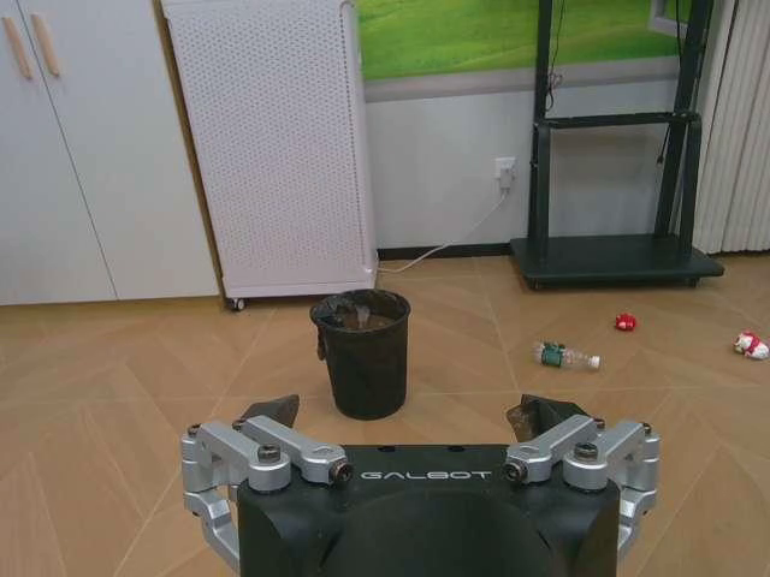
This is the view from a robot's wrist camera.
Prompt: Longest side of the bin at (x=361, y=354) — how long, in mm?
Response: 328mm

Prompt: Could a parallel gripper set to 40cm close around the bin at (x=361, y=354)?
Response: yes

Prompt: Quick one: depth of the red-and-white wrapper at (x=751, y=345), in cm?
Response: 129.3cm

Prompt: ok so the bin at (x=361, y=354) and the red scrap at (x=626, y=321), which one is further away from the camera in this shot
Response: the red scrap

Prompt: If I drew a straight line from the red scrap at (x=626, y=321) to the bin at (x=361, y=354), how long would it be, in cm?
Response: 89.8cm

